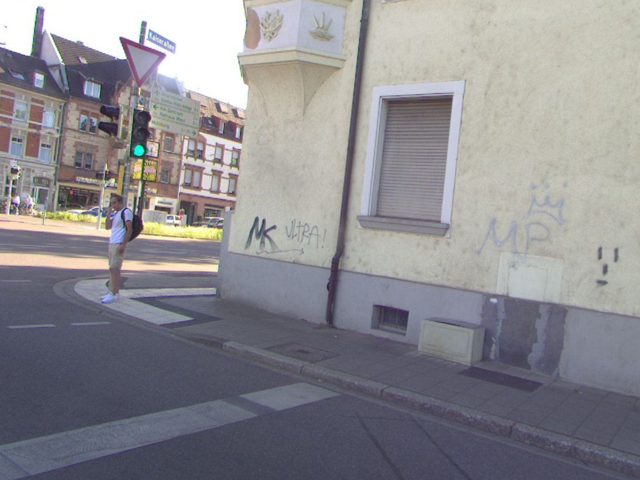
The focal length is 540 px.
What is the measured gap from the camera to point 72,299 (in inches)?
372

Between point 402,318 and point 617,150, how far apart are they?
368 centimetres

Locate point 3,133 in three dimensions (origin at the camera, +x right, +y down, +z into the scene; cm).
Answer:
(-2866, -943, 5450)

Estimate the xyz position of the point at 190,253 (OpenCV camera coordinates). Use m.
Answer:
(-5.20, 0.55, 23.18)

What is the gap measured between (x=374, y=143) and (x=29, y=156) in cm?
5620

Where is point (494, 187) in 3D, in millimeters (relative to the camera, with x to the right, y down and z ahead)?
(2296, -663, 6875)

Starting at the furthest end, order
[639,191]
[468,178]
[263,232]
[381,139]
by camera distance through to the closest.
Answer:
[263,232] → [381,139] → [468,178] → [639,191]

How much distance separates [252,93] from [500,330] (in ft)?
19.6

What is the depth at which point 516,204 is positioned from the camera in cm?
669

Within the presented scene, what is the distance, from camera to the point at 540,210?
647 centimetres

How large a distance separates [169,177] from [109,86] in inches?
448

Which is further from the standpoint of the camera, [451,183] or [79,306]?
[79,306]

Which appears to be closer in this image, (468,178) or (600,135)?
(600,135)

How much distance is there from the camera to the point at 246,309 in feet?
30.8

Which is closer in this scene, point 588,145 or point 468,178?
point 588,145

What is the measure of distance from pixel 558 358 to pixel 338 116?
4.79 metres

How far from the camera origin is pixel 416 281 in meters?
7.56

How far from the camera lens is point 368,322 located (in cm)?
794

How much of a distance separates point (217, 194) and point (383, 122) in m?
66.9

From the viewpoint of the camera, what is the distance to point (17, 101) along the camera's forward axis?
5520 centimetres

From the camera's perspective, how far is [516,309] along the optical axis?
651 cm

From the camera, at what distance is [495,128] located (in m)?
6.87

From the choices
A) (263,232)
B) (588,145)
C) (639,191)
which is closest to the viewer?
(639,191)
